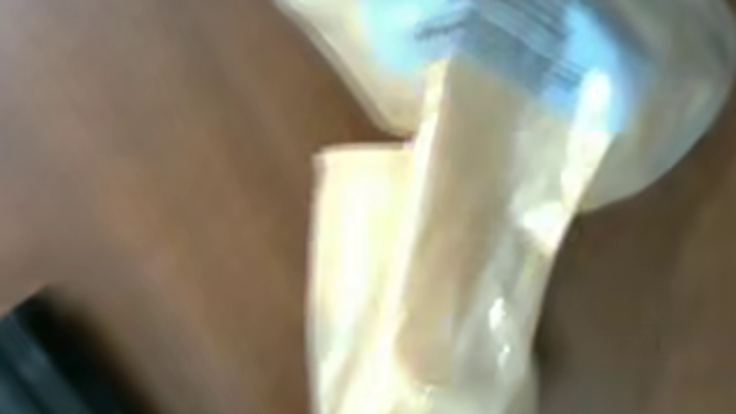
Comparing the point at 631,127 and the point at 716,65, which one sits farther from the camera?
the point at 716,65

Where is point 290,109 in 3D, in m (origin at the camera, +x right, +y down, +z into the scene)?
(-0.023, -0.029, 0.234)

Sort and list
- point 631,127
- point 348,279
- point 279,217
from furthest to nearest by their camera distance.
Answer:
point 279,217, point 348,279, point 631,127

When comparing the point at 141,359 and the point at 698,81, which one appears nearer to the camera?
the point at 698,81

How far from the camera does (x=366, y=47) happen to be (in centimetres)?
17.6

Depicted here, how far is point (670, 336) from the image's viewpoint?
241 millimetres

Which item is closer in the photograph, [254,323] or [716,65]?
[716,65]

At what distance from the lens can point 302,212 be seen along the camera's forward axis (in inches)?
9.51

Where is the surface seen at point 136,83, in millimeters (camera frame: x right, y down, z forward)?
(-69, -37, 236)

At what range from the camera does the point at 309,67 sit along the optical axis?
0.231m

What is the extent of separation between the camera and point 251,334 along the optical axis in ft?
0.826

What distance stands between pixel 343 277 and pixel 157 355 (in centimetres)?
9.0

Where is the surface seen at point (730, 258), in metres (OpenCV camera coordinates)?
(0.119, 0.017, 0.234)

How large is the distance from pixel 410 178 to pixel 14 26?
13.8 centimetres

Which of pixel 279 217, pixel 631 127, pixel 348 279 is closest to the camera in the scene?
pixel 631 127

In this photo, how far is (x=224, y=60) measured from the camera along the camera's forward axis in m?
0.233

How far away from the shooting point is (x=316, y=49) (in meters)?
0.230

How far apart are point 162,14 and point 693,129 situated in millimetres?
157

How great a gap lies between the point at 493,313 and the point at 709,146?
0.336ft

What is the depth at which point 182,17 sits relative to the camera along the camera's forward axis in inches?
9.10

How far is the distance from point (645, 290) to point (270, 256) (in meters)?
0.124

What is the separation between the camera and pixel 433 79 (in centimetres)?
16.5
